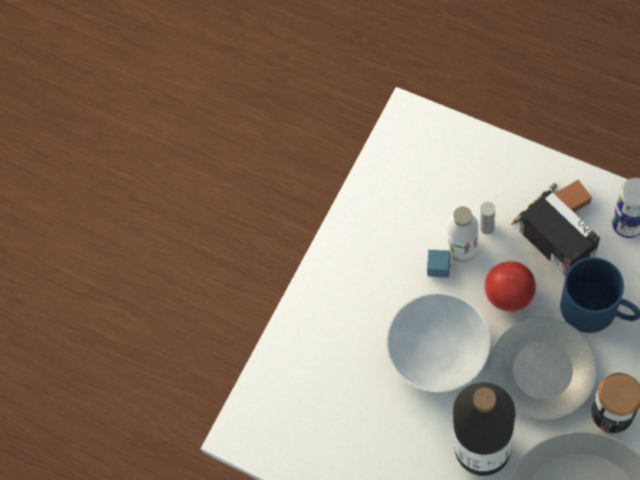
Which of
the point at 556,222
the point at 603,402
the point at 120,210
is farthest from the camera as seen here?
the point at 120,210

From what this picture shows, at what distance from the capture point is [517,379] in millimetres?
2057

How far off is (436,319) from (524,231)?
0.683 feet

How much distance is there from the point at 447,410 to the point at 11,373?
52.15 inches

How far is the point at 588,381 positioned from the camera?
2.03 metres

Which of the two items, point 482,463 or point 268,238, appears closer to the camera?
point 482,463

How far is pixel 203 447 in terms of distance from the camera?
2076mm

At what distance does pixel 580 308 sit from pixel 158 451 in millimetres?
1247

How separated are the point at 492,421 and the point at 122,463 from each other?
134.1cm

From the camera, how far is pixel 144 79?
10.681 feet

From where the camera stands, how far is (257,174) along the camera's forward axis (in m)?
3.12

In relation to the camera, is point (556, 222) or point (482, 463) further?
point (556, 222)

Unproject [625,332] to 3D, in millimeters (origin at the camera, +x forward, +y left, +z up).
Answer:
(2070, -492, -149)

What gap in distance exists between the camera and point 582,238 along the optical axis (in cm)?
205.1

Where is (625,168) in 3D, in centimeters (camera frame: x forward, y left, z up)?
(302.4, -71.8, 16.8)

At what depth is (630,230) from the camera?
2092 millimetres

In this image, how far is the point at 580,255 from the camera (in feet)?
6.70
